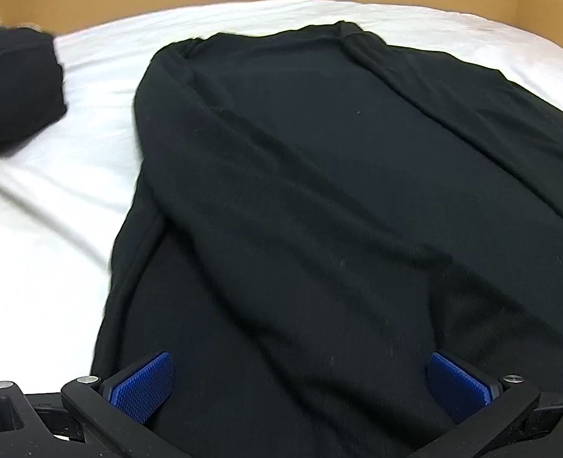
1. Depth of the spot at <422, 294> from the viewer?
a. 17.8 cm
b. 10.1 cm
a.
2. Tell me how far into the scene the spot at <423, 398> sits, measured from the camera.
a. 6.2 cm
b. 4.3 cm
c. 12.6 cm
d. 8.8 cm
c.
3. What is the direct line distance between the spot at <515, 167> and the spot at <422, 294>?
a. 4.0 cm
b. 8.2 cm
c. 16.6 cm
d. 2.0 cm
c.
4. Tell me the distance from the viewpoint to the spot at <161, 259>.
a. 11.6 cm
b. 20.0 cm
b.
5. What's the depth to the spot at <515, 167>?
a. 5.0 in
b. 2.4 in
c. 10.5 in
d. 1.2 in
c.
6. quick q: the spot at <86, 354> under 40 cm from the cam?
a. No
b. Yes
b.
